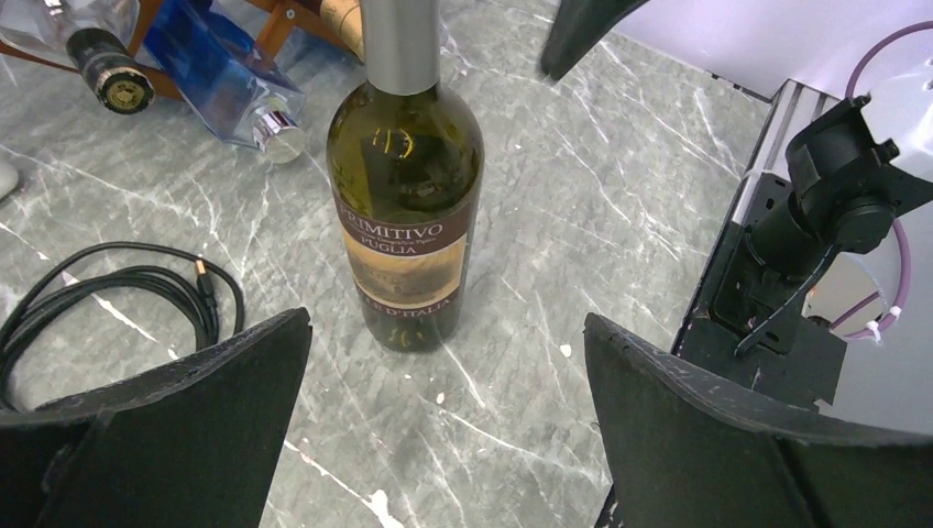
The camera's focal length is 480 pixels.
<question>How far forward along the gripper's axis does the wine bottle at column 403, row 134 sit relative to the gripper's fingertips (centimetres)? Format: JSON</question>
<answer>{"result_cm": 7.9}</answer>
<question>Determine whether the wine bottle at column 403, row 134 is positioned to the right of the gripper in the frame. Format: JSON</question>
<answer>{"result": false}</answer>
